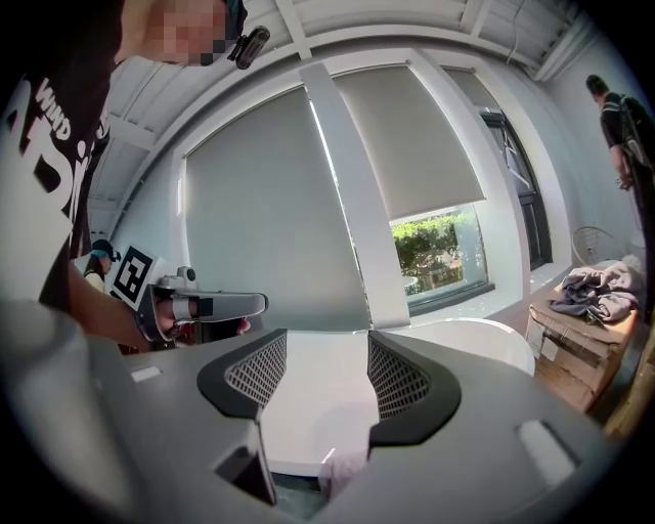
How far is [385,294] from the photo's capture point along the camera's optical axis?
0.760 metres

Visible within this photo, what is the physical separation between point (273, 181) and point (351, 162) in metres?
0.579

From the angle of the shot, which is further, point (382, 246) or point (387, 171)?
point (387, 171)

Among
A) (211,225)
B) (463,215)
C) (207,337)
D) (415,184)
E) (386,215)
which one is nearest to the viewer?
(207,337)

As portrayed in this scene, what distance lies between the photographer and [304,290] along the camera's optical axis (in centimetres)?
100.7

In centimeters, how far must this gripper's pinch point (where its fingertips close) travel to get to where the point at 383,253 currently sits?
70.8

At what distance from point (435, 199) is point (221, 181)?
1654 mm

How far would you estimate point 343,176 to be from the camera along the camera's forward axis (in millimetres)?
777

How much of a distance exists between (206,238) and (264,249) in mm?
665

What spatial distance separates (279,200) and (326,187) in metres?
0.338

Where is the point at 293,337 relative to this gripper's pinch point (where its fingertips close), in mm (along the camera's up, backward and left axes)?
(-408, -709, 201)

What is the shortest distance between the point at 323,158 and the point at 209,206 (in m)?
1.085

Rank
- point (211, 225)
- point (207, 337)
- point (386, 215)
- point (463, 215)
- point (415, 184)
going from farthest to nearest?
point (211, 225)
point (463, 215)
point (415, 184)
point (386, 215)
point (207, 337)

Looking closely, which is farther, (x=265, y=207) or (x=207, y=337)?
(x=265, y=207)

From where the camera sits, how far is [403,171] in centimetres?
84.6

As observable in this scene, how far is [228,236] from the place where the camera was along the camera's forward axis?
3.652 feet

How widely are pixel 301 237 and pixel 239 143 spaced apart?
1.062 meters

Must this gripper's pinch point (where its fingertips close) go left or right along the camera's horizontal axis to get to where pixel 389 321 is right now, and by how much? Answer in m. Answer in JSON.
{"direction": "right", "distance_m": 0.327}

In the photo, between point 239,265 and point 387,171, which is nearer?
point 387,171

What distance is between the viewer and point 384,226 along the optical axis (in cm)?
74.8

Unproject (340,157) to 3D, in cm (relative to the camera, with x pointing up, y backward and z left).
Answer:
(55.5, -77.4, -6.0)

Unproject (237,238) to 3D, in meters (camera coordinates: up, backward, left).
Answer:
(0.138, -1.094, 0.710)

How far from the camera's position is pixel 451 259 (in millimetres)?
992

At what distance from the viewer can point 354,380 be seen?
73.4cm

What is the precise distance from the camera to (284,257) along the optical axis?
40.31 inches

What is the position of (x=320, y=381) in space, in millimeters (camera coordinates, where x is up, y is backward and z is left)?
(-719, -751, 50)

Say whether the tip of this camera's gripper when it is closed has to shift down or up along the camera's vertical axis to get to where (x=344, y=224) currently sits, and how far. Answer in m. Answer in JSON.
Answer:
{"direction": "up", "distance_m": 0.253}
